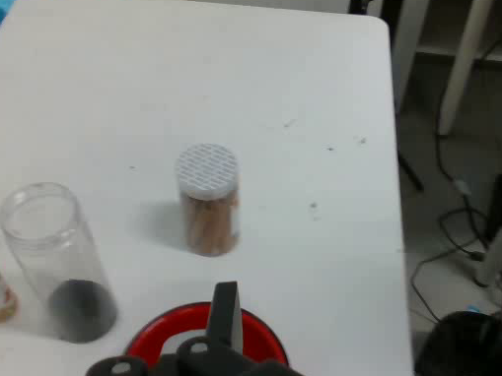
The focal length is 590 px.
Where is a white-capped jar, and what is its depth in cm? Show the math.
Location: (207, 169)
Edges: (180, 199), (238, 199)
Apparent span = 238 - 180 = 58 px
True span ≈ 5.9 cm
Distance from the camera = focal length · true span / apparent span = 590 · 5.9 / 58 = 60.0 cm
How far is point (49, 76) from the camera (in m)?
0.841
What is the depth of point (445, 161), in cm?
151.6
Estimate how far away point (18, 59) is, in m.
0.858
